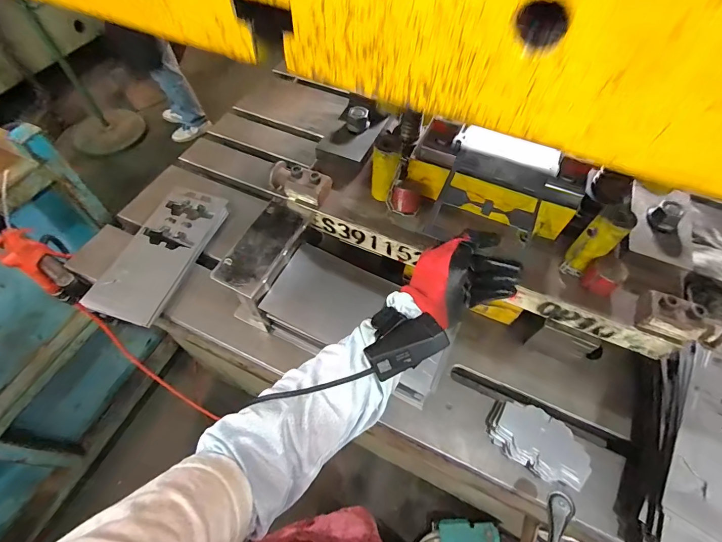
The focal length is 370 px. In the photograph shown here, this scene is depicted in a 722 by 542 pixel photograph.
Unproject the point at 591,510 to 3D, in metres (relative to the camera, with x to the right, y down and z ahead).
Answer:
(0.304, 0.317, 0.486)

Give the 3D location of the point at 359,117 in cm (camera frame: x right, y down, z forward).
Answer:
(-0.3, -25.9, 62.1)

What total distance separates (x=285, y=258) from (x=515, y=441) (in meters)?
0.403

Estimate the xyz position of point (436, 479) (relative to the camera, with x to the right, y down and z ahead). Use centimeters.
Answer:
(21.3, 58.5, 103.3)

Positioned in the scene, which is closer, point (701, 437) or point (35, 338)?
point (701, 437)

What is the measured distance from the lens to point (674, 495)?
428 millimetres

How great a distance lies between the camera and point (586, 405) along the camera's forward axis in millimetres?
558

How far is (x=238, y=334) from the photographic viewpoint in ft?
2.262

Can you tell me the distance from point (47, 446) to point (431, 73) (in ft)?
4.839

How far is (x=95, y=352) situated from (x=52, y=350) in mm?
130

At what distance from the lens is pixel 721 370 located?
1.690 ft

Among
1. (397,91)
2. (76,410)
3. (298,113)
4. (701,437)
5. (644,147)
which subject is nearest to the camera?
(644,147)

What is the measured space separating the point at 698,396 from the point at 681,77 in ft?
1.734

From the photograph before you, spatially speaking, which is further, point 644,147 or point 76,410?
point 76,410

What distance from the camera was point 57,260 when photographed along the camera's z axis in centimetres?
69.0

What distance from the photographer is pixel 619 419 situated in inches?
21.14

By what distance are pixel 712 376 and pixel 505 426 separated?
0.298 m

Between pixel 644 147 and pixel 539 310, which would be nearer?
pixel 644 147

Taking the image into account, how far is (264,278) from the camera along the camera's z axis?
50.5cm

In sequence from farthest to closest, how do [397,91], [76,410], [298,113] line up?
[76,410] > [298,113] > [397,91]

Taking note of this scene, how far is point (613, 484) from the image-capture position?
0.491 m

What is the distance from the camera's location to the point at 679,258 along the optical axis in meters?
0.498
